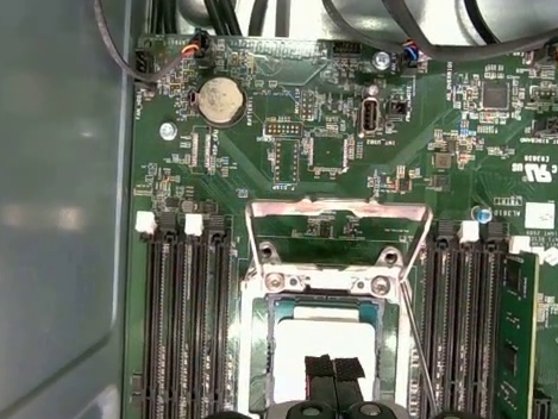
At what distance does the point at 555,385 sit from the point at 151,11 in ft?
0.840

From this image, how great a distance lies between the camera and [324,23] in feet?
0.726

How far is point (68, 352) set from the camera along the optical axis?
17.4cm

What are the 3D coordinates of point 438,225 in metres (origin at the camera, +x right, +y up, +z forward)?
(0.070, -0.007, 0.204)

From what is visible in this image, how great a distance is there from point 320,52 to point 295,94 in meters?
0.022

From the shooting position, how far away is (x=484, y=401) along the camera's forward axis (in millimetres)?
207

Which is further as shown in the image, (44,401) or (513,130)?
(513,130)

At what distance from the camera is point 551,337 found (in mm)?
207

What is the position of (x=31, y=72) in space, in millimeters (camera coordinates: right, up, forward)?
(-73, 41, 141)

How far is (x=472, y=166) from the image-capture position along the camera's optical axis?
206 millimetres

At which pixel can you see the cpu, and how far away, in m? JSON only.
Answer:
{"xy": [293, 345], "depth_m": 0.206}

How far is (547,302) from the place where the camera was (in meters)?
0.206

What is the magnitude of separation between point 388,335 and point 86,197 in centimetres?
13.9

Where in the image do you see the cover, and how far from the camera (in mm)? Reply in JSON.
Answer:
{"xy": [339, 210], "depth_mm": 210}

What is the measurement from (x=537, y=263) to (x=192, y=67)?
0.544 ft

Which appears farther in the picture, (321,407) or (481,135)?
(481,135)

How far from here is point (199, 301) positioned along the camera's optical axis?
8.37 inches

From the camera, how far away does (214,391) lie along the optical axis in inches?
8.50

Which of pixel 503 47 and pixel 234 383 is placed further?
pixel 234 383
